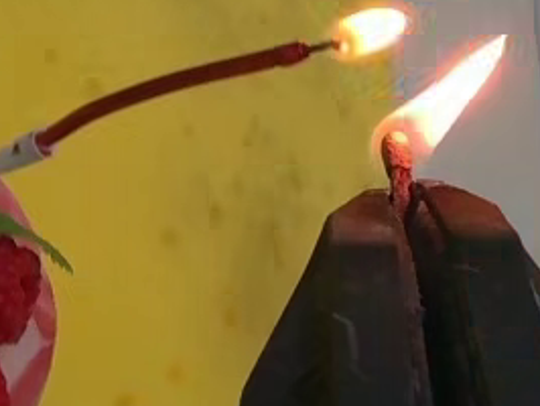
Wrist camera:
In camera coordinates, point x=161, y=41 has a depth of 30.5 centimetres.
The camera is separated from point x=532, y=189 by 60.6 centimetres.
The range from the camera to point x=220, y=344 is 29.8 centimetres.
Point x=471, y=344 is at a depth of 6.7 centimetres.
